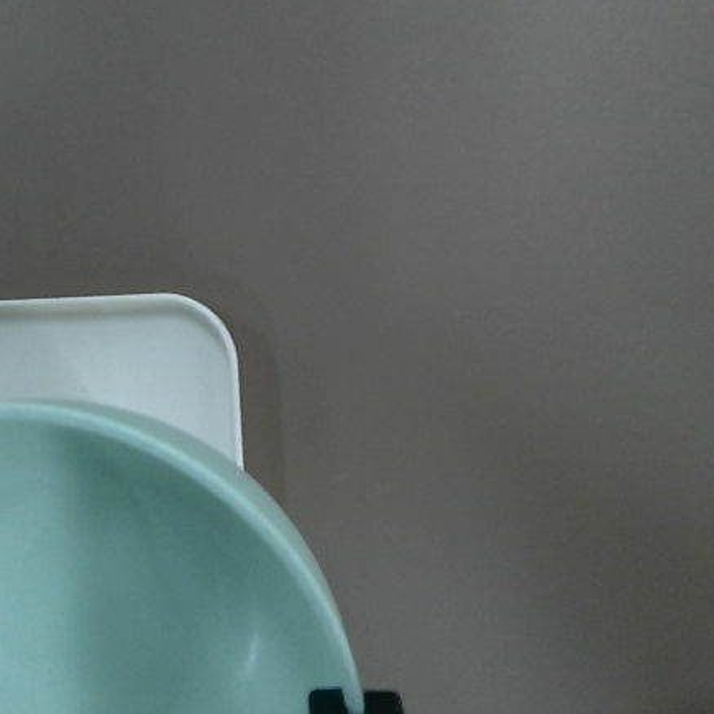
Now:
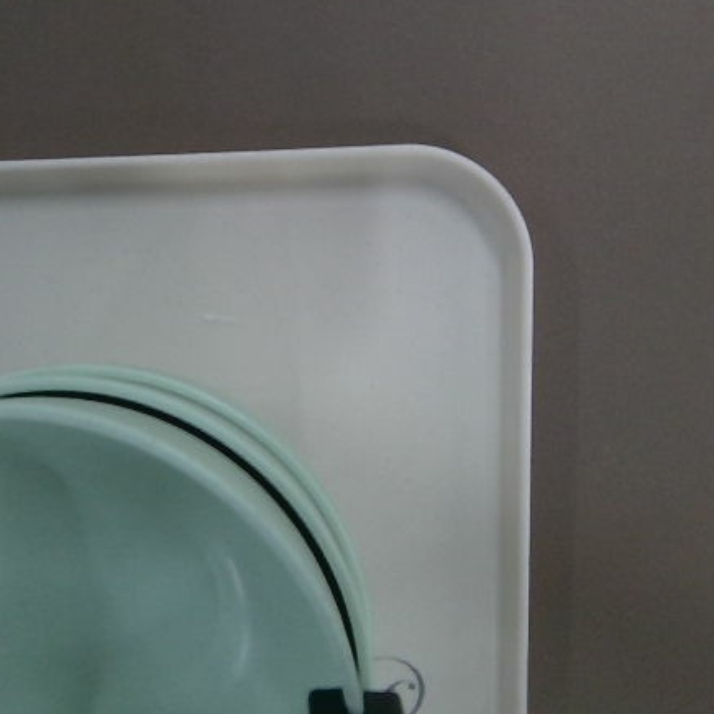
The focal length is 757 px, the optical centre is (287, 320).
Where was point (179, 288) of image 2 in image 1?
[43, 375]
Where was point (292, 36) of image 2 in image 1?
[104, 229]
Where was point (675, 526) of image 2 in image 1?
[338, 526]
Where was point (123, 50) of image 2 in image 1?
[11, 237]
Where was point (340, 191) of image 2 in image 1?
[131, 319]
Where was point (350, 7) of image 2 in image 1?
[135, 212]
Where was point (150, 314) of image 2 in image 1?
[27, 391]
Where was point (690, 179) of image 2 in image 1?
[331, 312]
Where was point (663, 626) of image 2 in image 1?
[336, 591]
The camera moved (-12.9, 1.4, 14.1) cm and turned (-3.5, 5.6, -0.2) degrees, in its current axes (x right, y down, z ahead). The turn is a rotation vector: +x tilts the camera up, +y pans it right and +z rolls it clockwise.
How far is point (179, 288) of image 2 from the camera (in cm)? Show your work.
In image 1: (43, 375)
Lens distortion: small
With the camera's turn undone = (43, 375) rotated by (3.5, -5.6, 0.2) degrees = (-41, 329)
Disparity in x = -41 - 179 = -220 px
Pixels from centre = -41 - 287 = -328 px
Depth = (focal length * move right - pixels from centre * move ahead) / disparity = (757 * (-12.9) - (-328) * 14.1) / (-220) = (-9765.3 - (-4624.8)) / (-220) = -5140.5 / (-220) = 23.4 cm
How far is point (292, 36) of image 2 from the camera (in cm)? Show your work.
In image 1: (104, 229)
Lens distortion: small
With the camera's turn undone = (104, 229) rotated by (3.5, -5.6, 0.2) degrees = (22, 177)
Disparity in x = 22 - 292 = -270 px
Pixels from centre = 22 - 287 = -265 px
Depth = (focal length * move right - pixels from centre * move ahead) / disparity = (757 * (-12.9) - (-265) * 14.1) / (-270) = (-9765.3 - (-3736.5)) / (-270) = -6028.8 / (-270) = 22.3 cm
